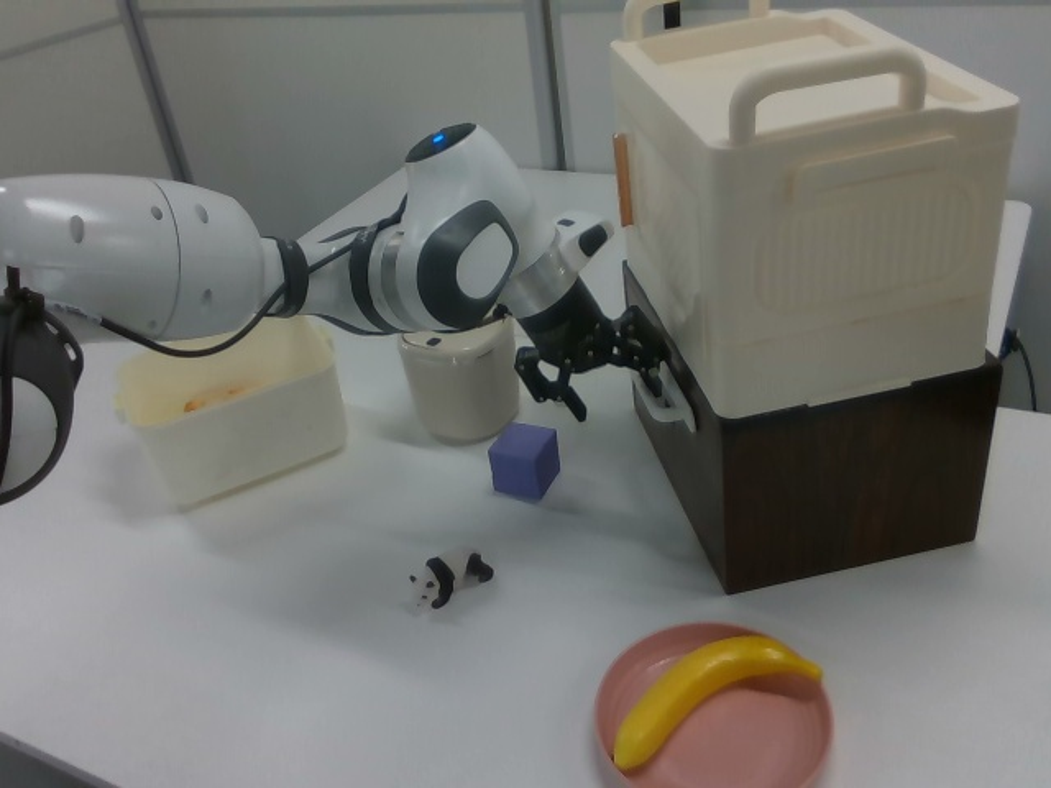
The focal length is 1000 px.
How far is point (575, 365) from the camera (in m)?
1.003
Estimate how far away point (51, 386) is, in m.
0.552
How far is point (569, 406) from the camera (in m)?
1.045
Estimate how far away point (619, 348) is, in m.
1.008
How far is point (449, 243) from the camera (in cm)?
80.5
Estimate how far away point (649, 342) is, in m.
0.969
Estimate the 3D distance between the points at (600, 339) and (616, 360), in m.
0.028
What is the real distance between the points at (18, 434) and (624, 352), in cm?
59.4
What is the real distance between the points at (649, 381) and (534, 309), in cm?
16.1
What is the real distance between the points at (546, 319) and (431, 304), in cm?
15.5
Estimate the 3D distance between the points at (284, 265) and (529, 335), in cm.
24.9
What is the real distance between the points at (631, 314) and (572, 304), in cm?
6.8
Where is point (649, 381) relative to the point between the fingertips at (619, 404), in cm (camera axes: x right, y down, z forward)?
2.6, -2.4, -4.3
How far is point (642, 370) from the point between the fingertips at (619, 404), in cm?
6.7
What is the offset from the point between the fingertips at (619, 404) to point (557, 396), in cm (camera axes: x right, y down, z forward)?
-6.6, -0.9, -1.4
